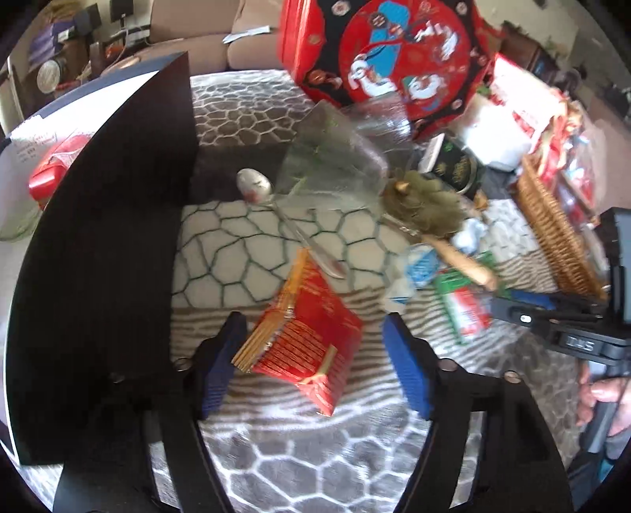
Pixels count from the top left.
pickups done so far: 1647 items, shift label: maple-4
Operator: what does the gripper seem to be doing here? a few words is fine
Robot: picking up a red packet
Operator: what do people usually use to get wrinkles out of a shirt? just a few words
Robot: a hot iron or steamer
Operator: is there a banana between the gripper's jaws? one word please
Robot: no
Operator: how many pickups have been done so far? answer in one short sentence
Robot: 1647 items have been picked up so far.
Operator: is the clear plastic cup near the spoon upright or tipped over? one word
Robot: tipped
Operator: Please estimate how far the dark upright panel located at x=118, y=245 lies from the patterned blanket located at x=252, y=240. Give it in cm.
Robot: 10.9 cm.
